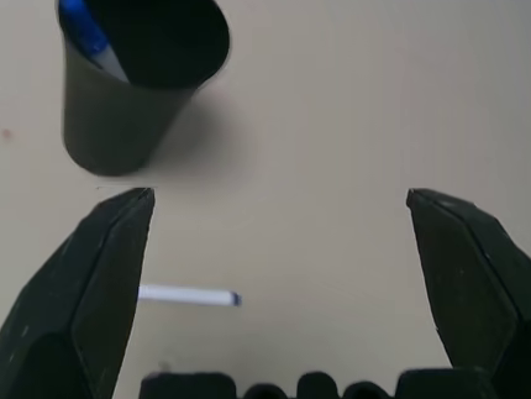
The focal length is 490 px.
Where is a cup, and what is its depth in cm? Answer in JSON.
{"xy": [167, 29], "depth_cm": 26.3}
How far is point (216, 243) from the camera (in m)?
0.313
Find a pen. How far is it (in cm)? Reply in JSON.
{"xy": [87, 35], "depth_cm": 23.3}
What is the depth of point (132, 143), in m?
0.267
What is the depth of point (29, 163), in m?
0.287
